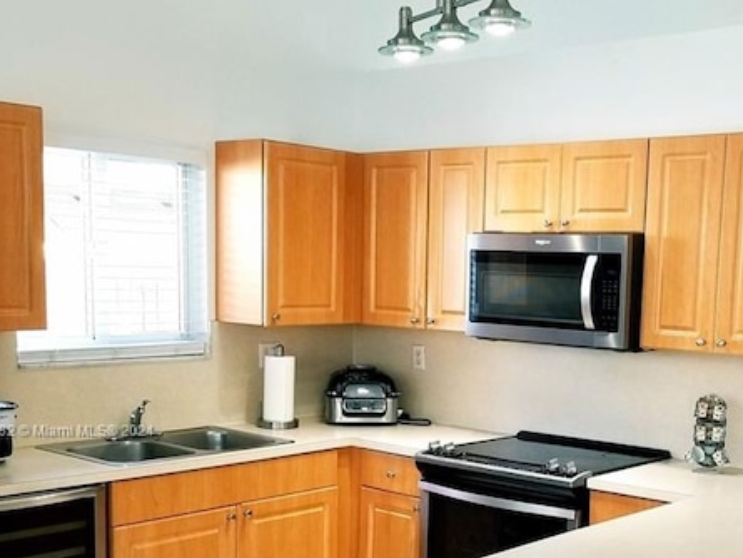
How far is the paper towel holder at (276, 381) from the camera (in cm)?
480.1
